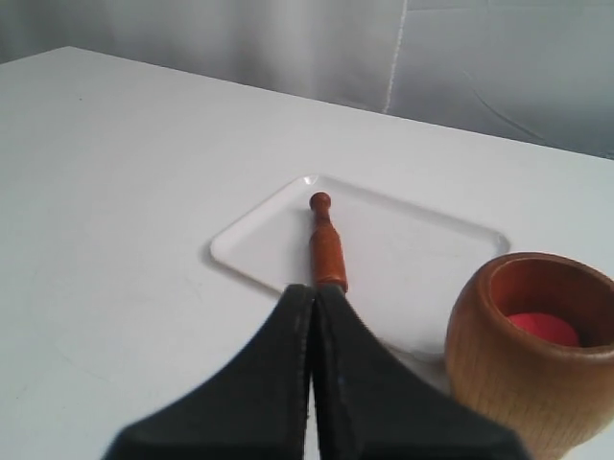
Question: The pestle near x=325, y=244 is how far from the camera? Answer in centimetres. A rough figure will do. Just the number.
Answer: 45

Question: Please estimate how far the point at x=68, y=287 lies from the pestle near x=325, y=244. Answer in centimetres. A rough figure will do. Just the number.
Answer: 24

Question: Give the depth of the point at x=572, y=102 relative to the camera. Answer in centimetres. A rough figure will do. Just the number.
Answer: 71

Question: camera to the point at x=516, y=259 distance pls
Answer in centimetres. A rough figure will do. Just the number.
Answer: 30

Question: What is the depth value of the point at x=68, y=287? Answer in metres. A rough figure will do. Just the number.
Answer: 0.45

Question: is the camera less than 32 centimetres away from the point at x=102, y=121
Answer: nope

